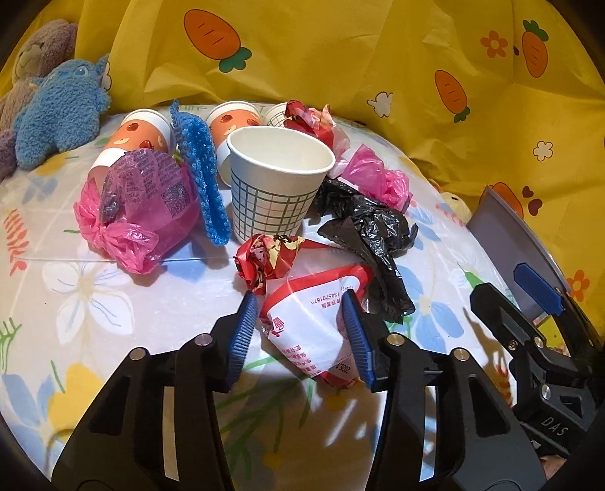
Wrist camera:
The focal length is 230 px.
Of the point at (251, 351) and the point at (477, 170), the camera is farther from the point at (477, 170).
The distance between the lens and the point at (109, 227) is 10.3 centimetres.
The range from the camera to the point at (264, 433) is 8.4 centimetres.
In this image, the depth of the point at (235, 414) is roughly 8.8 centimetres.
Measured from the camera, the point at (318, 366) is 10.2 centimetres away.
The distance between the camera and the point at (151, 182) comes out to 10.1 centimetres.
